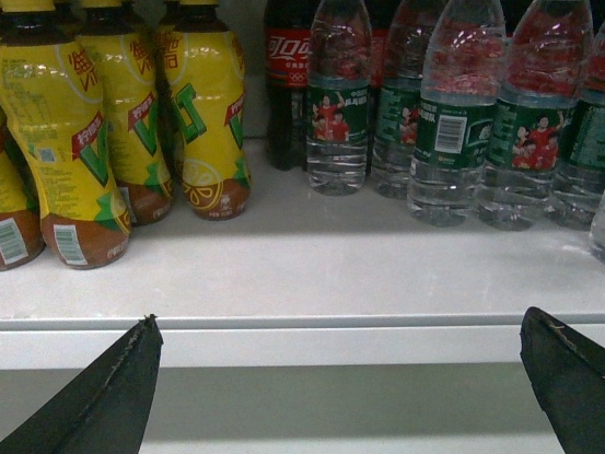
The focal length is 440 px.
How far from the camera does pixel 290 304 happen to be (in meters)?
0.318

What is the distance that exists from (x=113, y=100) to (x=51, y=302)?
16.4 centimetres

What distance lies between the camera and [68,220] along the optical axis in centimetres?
32.4

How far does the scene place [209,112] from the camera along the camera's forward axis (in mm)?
366

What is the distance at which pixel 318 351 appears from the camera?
1.003 ft

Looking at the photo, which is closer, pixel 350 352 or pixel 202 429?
pixel 350 352

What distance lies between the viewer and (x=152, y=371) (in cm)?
9.4

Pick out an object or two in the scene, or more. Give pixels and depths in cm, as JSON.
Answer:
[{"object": "dark cola bottle", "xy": [287, 74], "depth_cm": 46.7}]

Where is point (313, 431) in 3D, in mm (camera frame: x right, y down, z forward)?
(12, 239, 503)

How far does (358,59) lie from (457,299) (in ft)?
0.772

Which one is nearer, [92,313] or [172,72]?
[92,313]

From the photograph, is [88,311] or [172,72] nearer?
[88,311]

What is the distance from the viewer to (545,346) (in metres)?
0.091

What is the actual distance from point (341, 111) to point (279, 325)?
0.223 metres

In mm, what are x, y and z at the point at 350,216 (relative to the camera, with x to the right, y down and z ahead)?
(47, -10, 436)

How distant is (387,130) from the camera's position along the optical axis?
17.45 inches

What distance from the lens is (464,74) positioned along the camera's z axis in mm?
351

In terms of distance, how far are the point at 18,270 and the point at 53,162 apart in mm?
108
